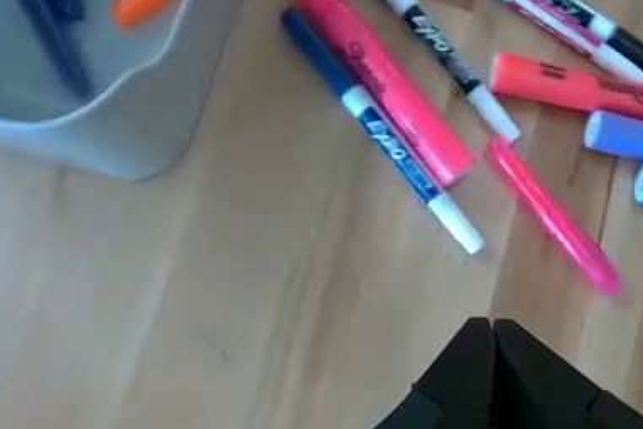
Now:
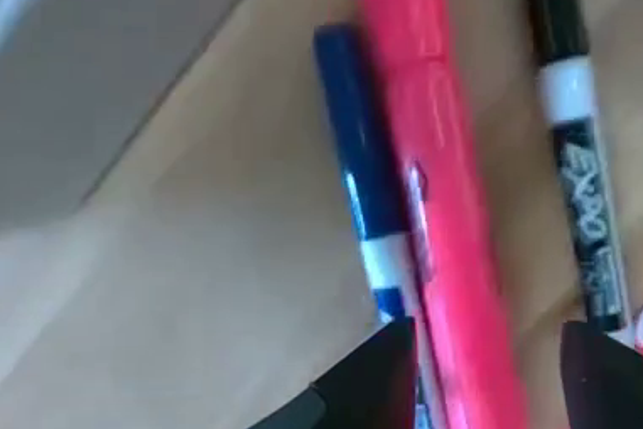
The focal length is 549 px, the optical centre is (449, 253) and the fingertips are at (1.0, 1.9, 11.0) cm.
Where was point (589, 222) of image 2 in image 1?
[439, 44]
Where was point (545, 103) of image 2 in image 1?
[394, 6]
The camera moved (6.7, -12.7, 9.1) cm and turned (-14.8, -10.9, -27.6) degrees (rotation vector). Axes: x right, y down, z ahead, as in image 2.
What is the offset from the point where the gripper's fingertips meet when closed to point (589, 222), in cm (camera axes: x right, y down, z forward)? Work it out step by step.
Match in image 1: (439, 44)
Lens distortion: small
Corrected for the turn = (439, 44) rotated by (14.8, 10.9, 27.6) degrees = (702, -95)
Shift in y = -95 - 222 = -317 px
Pixels from centre = -95 - 253 = -348 px
Depth = (focal length * move down - pixels from centre * move ahead) / shift = (549 * (-12.7) - (-348) * 9.1) / (-317) = (-6972.3 - (-3166.8)) / (-317) = -3805.5 / (-317) = 12.0 cm
Right of the camera = (x - centre x) * depth / focal length = (589 - 449) * 12.0 / 549 = 3.1 cm
Down from the camera = (y - centre y) * depth / focal length = (222 - 253) * 12.0 / 549 = -0.7 cm
Offset = (right, down, depth) - fingertips = (3.1, -0.7, 12.0) - (1.0, 1.9, 11.0) = (2.1, -2.6, 1.0) cm
Between the fingers? no
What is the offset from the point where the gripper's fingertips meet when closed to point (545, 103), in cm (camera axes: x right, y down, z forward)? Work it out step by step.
Match in image 1: (394, 6)
Lens distortion: small
Corrected for the turn = (394, 6) rotated by (14.8, 10.9, 27.6) degrees = (678, -164)
Shift in y = -164 - 103 = -267 px
Pixels from centre = -164 - 253 = -417 px
Depth = (focal length * move down - pixels from centre * move ahead) / shift = (549 * (-12.7) - (-417) * 9.1) / (-267) = (-6972.3 - (-3794.7)) / (-267) = -3177.6 / (-267) = 11.9 cm
Right of the camera = (x - centre x) * depth / focal length = (545 - 449) * 11.9 / 549 = 2.1 cm
Down from the camera = (y - centre y) * depth / focal length = (103 - 253) * 11.9 / 549 = -3.3 cm
Offset = (right, down, depth) - fingertips = (2.1, -3.3, 11.9) - (1.0, 1.9, 11.0) = (1.1, -5.2, 0.9) cm
Between the fingers? no
